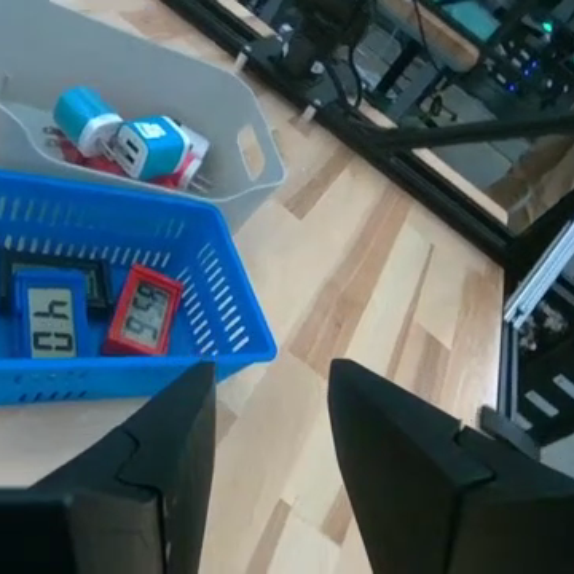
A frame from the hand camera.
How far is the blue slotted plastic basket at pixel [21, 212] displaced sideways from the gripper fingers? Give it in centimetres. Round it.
12cm to the left
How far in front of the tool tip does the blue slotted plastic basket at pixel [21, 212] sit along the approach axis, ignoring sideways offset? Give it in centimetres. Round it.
~18cm
